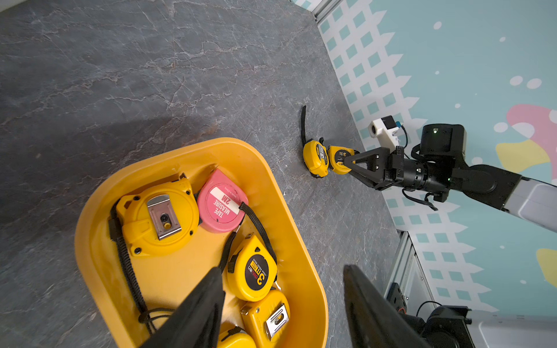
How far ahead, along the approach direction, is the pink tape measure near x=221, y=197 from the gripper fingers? 12.2 cm
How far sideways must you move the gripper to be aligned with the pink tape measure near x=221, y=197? Left 6.8 cm
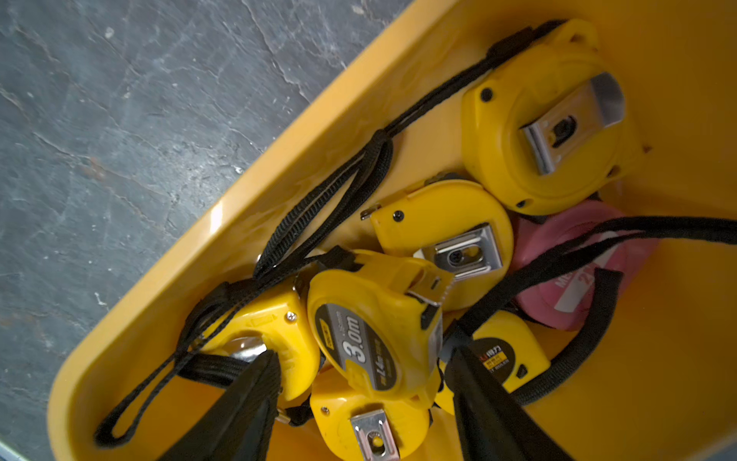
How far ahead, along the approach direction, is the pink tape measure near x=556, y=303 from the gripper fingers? 2.9 cm
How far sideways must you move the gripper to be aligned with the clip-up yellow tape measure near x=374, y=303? Right 0.3 cm
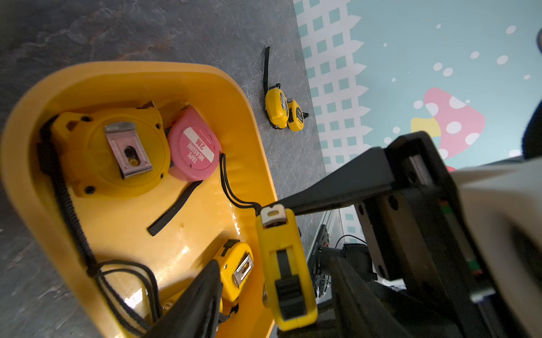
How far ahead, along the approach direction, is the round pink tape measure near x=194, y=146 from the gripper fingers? 10.9 cm
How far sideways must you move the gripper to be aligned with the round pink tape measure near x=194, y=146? Left 7.7 cm
